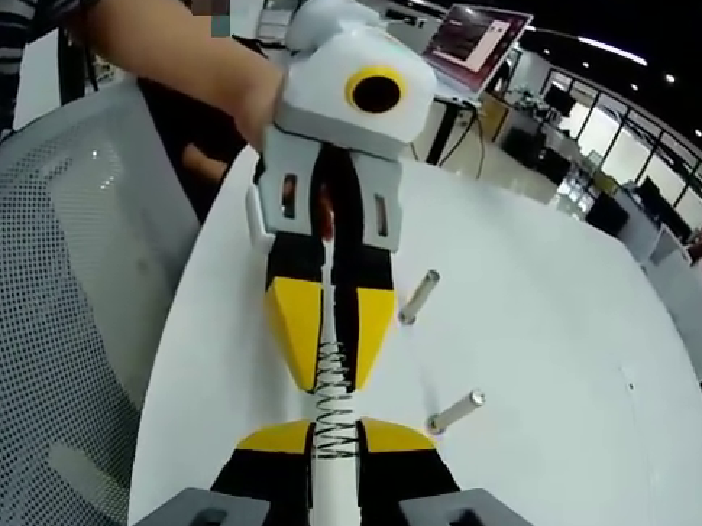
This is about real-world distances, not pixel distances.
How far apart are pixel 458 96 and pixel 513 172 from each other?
367.9 cm

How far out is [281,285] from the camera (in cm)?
12.4

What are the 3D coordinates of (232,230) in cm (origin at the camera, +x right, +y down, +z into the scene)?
(-12.4, -3.6, 30.4)

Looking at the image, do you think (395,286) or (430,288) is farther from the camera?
(395,286)

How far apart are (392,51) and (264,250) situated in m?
0.110

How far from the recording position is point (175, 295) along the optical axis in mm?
228

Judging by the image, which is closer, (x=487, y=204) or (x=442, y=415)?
(x=442, y=415)

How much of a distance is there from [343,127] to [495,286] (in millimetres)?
292

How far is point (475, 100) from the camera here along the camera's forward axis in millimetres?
511

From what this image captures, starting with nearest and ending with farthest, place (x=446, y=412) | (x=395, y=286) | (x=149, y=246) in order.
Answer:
(x=446, y=412) < (x=149, y=246) < (x=395, y=286)

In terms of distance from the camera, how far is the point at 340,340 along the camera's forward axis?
0.449 ft

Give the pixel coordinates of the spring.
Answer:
[335, 396]

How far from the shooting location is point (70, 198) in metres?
0.143

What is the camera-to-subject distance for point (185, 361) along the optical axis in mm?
189

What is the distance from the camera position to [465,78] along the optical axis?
1.755ft

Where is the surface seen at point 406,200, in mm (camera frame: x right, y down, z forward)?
(82, -94, 447)

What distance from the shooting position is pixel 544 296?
37.0 centimetres

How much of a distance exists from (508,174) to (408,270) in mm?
3779

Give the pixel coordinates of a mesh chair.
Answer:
(25, 337)
